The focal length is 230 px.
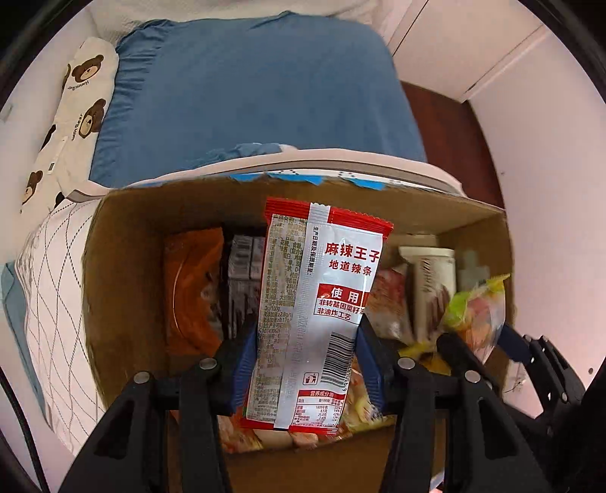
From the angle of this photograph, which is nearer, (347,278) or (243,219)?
(347,278)

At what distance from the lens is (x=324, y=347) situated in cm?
10.8

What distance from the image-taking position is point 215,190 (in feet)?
0.39

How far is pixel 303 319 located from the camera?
0.11m

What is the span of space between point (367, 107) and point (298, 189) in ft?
2.42

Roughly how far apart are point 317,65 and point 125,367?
951 millimetres

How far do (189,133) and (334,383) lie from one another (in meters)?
0.73

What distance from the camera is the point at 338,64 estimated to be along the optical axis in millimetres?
646

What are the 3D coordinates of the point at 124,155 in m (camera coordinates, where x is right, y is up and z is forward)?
(-0.574, 0.326, 0.531)

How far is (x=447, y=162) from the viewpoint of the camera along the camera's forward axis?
3.981ft

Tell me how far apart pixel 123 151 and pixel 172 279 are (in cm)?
70.0

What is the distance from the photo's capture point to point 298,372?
0.11 metres

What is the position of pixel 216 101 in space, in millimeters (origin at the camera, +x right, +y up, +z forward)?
(-278, 496, 585)

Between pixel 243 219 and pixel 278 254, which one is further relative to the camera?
pixel 243 219

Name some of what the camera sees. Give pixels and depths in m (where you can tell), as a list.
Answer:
- open cardboard box (124, 266): 0.125 m
- candy bag (473, 311): 0.114 m
- bear-print pillow (76, 106)
- white diamond-pattern cloth (52, 303)

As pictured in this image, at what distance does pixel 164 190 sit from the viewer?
10.7 centimetres

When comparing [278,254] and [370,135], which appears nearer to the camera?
[278,254]

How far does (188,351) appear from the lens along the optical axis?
170 mm
